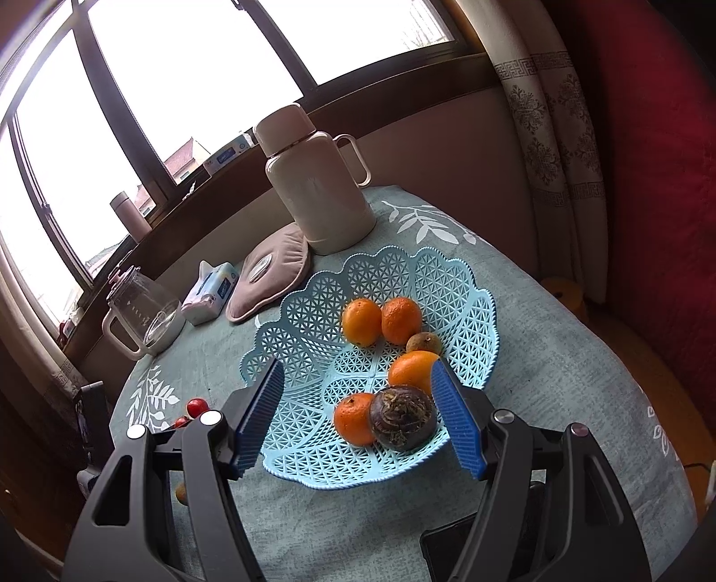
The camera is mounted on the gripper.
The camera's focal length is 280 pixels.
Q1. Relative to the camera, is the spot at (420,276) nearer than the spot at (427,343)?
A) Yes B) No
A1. B

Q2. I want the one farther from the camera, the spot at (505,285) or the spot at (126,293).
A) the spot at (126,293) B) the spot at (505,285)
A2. A

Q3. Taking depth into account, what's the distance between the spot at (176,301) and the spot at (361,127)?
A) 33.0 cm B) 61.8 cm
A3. B

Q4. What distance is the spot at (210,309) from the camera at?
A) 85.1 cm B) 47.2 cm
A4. B

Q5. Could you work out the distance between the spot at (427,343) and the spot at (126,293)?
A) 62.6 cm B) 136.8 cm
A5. A

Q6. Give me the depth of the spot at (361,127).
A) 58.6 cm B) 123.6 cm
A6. A

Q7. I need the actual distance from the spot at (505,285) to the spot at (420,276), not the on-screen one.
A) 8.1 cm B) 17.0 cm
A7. A

